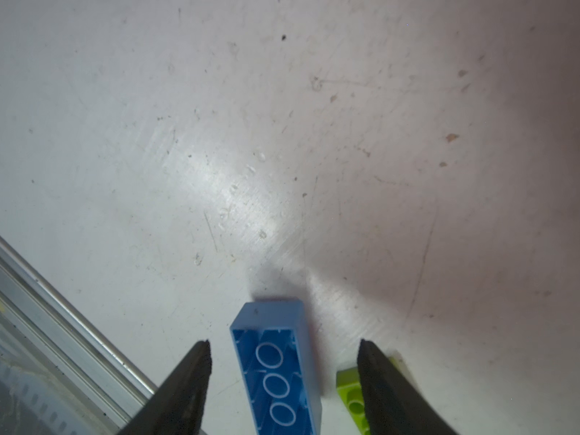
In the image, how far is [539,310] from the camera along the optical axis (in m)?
0.10

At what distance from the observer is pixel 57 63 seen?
4.80 inches

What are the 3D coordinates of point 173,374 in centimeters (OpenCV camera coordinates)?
(-3.6, 4.5, 7.3)

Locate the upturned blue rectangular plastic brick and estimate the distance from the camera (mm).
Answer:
[277,376], 112 mm

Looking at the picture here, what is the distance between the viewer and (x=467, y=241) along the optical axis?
10.3 cm

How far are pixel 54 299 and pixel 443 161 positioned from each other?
9.89 inches

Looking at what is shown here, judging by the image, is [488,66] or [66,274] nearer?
[488,66]

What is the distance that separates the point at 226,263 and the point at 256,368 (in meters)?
0.05

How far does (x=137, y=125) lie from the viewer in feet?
0.40

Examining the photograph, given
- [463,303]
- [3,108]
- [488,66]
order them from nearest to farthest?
[488,66] < [463,303] < [3,108]

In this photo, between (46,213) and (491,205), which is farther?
(46,213)

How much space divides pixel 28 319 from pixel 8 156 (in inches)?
4.64

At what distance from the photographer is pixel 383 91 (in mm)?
95

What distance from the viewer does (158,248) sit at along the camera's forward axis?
137 mm

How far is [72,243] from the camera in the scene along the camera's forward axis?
151 mm

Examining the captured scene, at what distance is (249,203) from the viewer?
11.8cm

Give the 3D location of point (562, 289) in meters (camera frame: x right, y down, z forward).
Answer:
(0.106, 0.026, 0.100)

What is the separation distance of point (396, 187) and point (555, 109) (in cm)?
5.4
